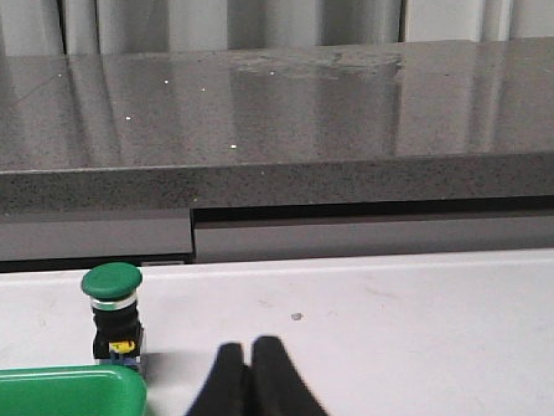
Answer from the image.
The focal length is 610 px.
Measured from the camera, the surface at (219, 184) is 52 centimeters away.
Measured from the camera, the surface at (485, 205) is 56 centimeters away.
The surface at (387, 174) appears at a camera distance of 52 centimeters.
Comparing the surface at (309, 316) with the surface at (243, 58), the nearer to the camera is the surface at (309, 316).
Of the surface at (162, 9) and the surface at (351, 231), the camera is farther from the surface at (162, 9).
